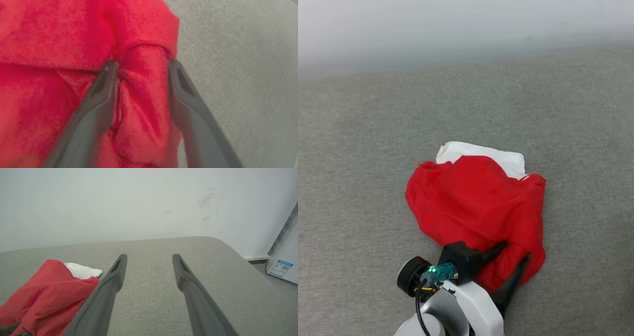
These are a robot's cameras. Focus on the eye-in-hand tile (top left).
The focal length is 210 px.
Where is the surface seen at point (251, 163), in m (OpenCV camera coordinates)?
(0.083, 0.064, 0.179)

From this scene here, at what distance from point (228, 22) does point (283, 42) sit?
0.10 m

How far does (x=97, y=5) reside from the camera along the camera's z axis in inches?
4.11

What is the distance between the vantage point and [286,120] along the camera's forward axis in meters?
0.22

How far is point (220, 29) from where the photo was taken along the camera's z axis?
251 millimetres

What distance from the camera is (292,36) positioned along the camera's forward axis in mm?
314

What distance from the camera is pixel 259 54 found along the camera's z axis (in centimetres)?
25.8

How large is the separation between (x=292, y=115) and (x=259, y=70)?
58mm

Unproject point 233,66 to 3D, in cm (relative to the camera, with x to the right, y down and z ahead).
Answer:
(9.1, -1.9, 22.8)

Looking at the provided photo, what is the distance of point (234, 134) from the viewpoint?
18.7 cm

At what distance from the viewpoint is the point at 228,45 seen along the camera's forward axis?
0.793 feet

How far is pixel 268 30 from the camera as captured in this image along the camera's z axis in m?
0.29

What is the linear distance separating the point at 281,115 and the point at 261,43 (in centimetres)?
10.0

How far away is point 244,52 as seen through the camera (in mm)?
249

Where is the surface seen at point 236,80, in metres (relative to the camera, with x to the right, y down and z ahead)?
(0.091, -0.004, 0.220)
